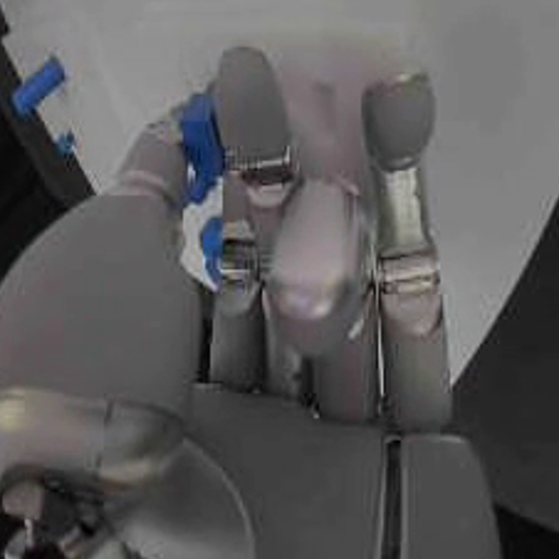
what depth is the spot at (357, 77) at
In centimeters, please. 9.5
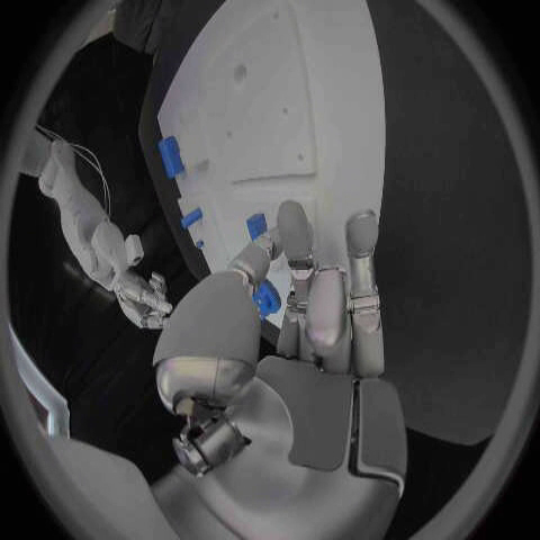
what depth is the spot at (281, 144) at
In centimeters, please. 11.5
